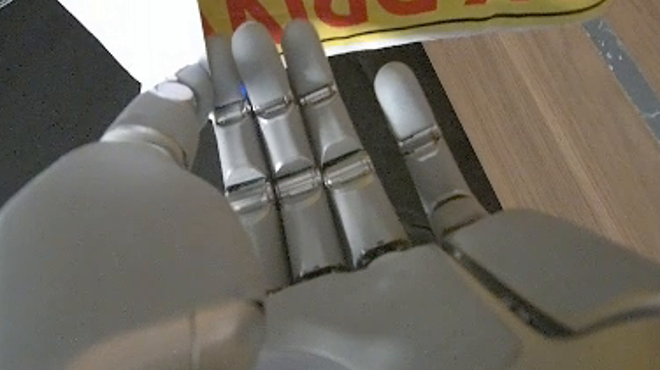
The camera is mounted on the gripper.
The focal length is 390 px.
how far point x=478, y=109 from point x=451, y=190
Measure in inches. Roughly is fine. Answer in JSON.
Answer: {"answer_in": 15}
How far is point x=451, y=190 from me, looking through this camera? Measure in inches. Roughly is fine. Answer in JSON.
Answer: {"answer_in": 5}
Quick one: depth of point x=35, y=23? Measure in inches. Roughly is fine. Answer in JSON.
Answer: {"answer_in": 27}
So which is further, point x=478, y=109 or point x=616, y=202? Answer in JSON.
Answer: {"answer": "point x=478, y=109"}
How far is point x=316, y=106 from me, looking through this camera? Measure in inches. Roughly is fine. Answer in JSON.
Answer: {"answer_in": 5}
